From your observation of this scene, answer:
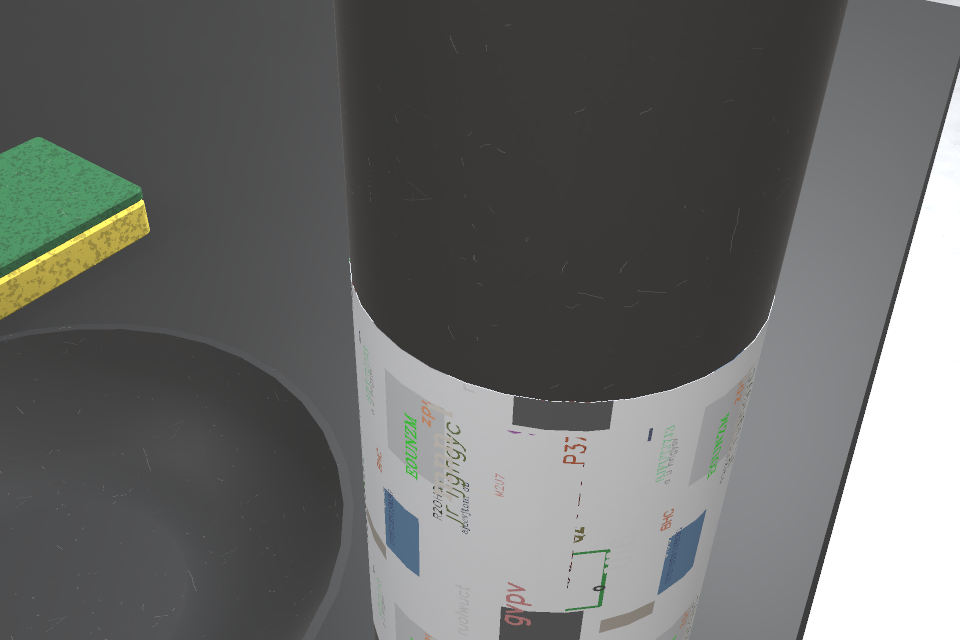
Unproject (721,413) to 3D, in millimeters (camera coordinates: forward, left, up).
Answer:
(213, -47, -18)

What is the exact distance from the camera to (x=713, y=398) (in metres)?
0.207

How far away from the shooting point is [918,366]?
140.5 centimetres

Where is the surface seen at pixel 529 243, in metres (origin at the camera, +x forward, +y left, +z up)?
(0.173, -0.008, 0.012)

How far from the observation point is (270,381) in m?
0.369

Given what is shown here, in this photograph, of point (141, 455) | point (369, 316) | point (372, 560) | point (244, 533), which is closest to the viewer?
point (369, 316)

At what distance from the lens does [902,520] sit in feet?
3.954

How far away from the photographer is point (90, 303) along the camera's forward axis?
456mm

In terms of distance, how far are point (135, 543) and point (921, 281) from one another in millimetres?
1408

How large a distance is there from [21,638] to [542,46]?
10.42 inches

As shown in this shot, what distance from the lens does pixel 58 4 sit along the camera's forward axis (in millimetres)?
683

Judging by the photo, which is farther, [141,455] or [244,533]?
[141,455]

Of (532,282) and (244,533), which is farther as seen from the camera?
(244,533)

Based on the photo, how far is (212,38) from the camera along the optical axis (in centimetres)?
65.1

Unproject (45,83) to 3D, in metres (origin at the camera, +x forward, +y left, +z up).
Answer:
(0.603, 0.241, 0.131)

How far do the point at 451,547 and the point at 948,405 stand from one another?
4.156ft

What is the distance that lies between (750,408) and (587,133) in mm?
279

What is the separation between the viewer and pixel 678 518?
0.226 m

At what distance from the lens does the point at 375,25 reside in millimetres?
166

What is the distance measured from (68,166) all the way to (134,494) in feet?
0.619

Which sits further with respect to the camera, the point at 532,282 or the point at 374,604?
the point at 374,604

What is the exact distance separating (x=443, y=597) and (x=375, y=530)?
25 millimetres

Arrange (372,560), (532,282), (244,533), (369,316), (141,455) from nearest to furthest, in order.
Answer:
(532,282) → (369,316) → (372,560) → (244,533) → (141,455)
